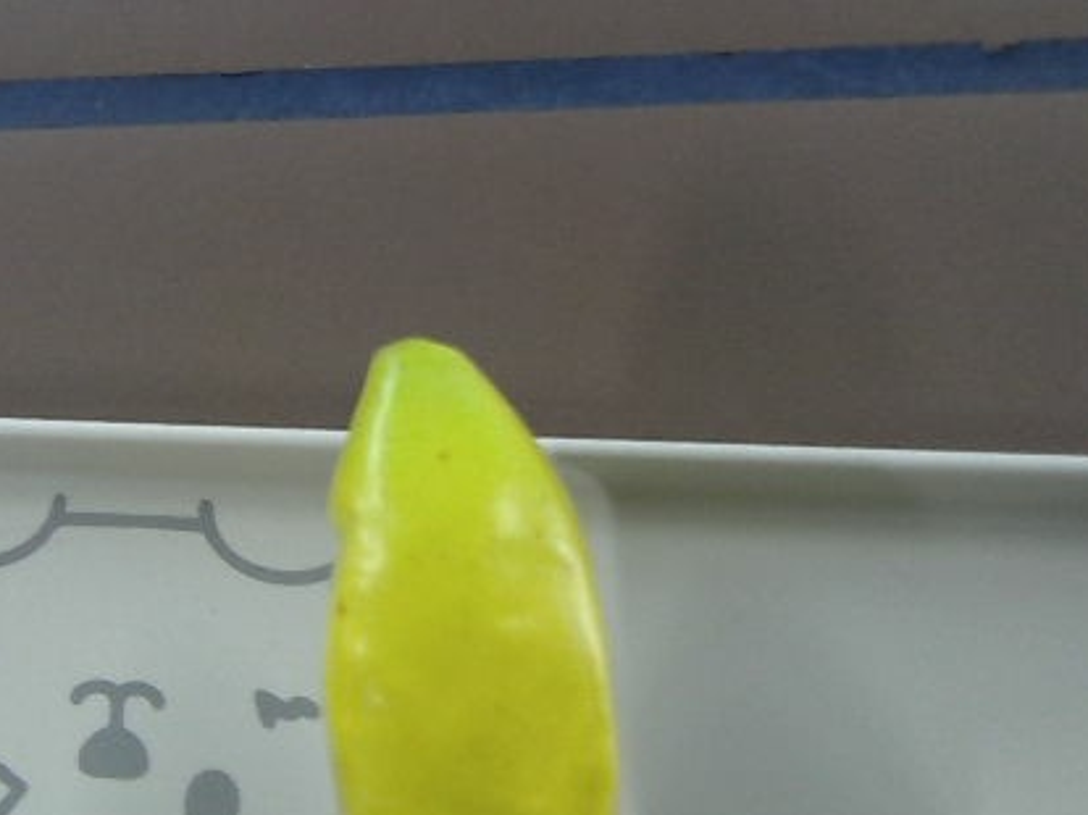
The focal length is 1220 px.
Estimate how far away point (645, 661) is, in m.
0.196
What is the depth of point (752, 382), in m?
0.206
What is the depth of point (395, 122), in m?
0.222
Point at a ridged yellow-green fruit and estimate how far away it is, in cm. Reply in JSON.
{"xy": [471, 708], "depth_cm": 13.6}
